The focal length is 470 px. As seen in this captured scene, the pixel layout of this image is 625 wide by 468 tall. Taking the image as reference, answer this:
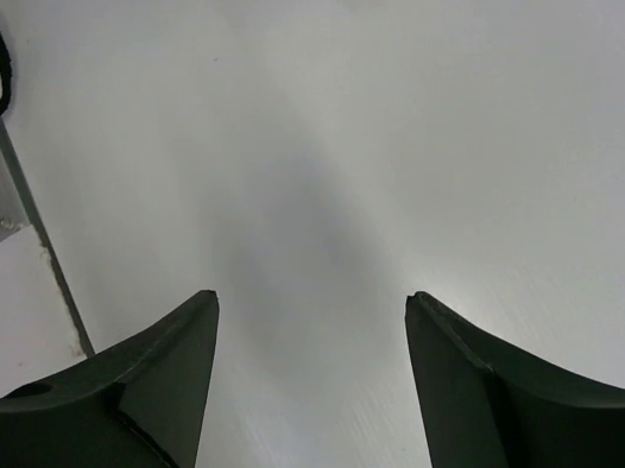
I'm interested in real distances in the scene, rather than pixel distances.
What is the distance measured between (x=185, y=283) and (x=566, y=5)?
0.390 meters

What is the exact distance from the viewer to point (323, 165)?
39.1 cm

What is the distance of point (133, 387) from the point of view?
8.1 centimetres

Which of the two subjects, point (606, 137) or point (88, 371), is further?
point (606, 137)

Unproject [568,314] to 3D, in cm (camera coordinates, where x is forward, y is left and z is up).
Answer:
(34.7, -19.3, -6.0)

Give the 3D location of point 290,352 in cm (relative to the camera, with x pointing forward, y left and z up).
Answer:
(37.5, 1.8, -9.5)

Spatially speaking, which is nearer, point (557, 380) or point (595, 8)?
point (557, 380)

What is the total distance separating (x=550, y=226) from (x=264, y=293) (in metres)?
0.232

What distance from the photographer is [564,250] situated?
0.353 m

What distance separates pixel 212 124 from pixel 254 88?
0.049 meters

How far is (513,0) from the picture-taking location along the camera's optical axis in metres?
0.384

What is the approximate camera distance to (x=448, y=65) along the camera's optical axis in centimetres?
38.5

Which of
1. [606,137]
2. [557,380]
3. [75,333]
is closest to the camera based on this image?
[557,380]

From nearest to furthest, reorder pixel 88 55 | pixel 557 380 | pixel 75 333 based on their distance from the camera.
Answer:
1. pixel 557 380
2. pixel 75 333
3. pixel 88 55

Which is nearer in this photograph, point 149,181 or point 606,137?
point 606,137

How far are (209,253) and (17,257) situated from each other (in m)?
0.178

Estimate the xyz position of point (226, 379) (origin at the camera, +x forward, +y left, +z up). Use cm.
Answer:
(38.0, 7.0, -11.8)

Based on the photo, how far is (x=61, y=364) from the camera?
0.399 metres

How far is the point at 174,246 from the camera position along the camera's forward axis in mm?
402

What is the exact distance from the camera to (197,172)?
1.336ft

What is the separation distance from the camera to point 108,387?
0.248 feet

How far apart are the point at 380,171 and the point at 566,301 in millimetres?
173

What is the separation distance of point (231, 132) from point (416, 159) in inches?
6.31
